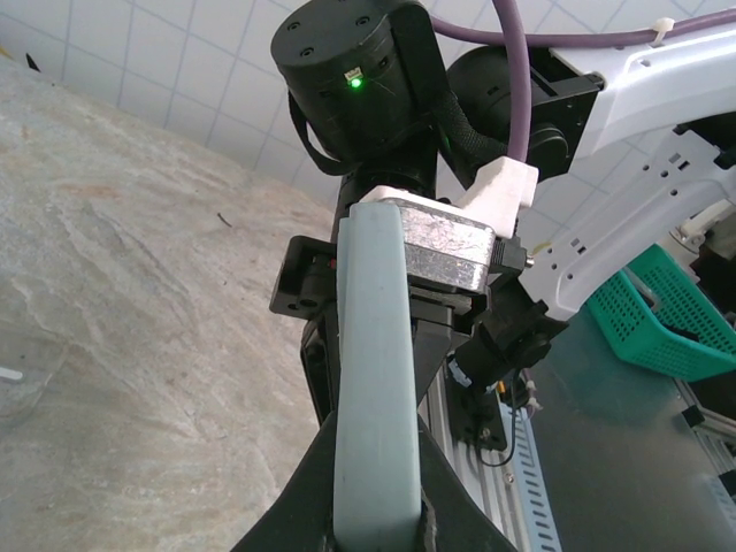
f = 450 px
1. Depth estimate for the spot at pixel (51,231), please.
42.1 centimetres
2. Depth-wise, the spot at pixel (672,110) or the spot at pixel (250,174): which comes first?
the spot at pixel (672,110)
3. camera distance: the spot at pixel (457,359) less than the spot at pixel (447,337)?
nope
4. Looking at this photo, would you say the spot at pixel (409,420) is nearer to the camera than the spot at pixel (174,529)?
yep
